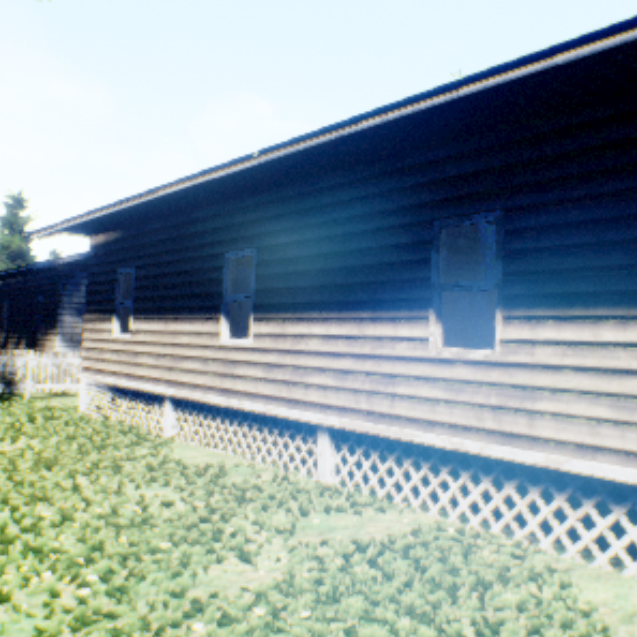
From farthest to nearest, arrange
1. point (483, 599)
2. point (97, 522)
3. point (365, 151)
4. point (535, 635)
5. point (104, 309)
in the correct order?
point (104, 309)
point (365, 151)
point (97, 522)
point (483, 599)
point (535, 635)

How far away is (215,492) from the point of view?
882 centimetres

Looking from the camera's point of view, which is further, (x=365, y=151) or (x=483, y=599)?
(x=365, y=151)

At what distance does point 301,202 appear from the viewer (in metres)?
10.3

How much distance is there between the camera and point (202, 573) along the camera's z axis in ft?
19.4

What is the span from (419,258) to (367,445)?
2.52m

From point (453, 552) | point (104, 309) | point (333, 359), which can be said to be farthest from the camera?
point (104, 309)

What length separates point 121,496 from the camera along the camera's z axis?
333 inches

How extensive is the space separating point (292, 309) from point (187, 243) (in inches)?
153

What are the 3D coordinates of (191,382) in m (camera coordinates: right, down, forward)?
(-2.27, 1.15, 12.76)

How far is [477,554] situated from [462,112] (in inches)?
171

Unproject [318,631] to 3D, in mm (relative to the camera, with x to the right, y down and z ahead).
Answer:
(15, 2075, 4657)

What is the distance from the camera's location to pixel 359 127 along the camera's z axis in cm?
732

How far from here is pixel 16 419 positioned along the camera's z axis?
15833 millimetres

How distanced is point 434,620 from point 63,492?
5.30 metres

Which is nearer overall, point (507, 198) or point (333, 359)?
point (507, 198)

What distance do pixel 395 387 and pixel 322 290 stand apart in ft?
6.60

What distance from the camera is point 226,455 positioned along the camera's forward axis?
1165cm

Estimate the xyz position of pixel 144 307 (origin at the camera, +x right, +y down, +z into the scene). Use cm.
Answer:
(-362, -26, 1472)

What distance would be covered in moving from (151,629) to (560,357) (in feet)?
14.0

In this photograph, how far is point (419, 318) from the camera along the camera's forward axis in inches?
320

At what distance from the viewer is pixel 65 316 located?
25.5m

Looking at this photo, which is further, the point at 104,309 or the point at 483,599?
the point at 104,309
